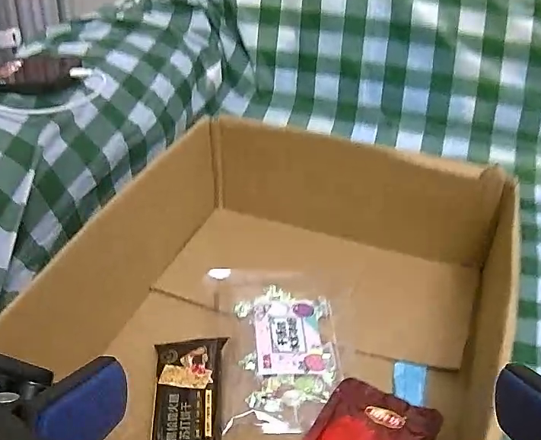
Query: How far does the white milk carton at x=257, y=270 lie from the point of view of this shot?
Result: no white milk carton visible
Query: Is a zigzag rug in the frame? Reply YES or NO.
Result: NO
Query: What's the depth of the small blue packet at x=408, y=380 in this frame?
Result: about 40.1 centimeters
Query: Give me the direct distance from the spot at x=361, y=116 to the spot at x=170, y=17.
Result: about 29.1 centimeters
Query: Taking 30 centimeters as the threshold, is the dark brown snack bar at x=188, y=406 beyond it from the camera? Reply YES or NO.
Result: YES
